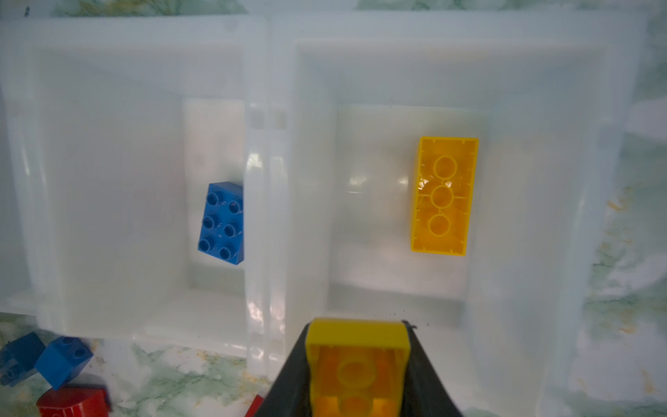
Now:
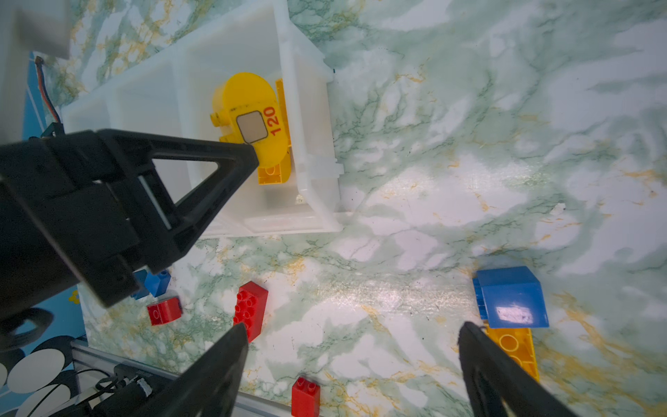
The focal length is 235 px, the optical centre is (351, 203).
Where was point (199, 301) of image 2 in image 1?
[149, 401]
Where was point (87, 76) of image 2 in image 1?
out of view
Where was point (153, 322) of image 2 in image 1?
out of view
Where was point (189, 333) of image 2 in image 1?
out of view
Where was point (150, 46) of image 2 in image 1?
out of view
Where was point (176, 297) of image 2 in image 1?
[101, 387]
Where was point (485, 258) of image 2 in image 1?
out of view
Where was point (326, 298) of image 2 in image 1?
out of view
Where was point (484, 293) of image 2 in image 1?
out of view
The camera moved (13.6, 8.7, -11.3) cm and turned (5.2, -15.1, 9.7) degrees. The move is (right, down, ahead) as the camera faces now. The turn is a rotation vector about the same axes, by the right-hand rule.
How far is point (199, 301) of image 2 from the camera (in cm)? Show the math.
In image 1: (149, 401)
Lens distortion: small, but non-square pixels can throw off triangulation
Depth ≈ 36.2 cm
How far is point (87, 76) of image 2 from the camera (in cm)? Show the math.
In image 1: out of view, so can't triangulate
Depth ≈ 41.9 cm
